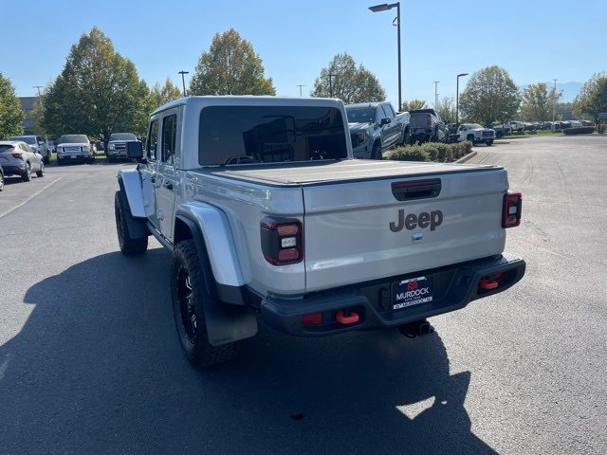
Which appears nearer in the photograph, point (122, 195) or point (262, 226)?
point (262, 226)

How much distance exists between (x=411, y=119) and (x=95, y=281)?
1886 centimetres

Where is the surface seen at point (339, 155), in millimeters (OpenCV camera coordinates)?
(383, -772, 5516)

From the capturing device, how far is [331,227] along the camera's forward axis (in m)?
3.03

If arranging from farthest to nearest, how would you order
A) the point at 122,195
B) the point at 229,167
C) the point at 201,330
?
the point at 122,195
the point at 229,167
the point at 201,330

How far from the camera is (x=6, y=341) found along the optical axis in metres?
4.59

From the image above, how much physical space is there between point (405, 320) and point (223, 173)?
1736mm

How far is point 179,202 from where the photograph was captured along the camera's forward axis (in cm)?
474

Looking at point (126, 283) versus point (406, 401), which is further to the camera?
point (126, 283)

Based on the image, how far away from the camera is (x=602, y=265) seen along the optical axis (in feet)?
21.1

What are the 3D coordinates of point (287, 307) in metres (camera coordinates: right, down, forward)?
(-0.09, 0.46, 2.97)

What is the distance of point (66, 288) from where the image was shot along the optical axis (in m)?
6.14

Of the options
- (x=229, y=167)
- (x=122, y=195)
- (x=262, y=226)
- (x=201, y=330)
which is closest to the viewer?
(x=262, y=226)

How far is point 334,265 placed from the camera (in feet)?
10.1

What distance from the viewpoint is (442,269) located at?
355cm

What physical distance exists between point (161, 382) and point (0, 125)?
39.1 meters

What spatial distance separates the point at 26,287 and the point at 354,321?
4.83m

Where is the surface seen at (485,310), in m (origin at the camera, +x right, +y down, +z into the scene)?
(1.80, 0.82, 5.07)

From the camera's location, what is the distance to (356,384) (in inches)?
146

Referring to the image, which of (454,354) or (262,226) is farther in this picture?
(454,354)

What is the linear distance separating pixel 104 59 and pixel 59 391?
45.6 metres

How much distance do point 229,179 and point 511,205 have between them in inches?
82.0

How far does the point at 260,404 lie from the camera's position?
346 centimetres
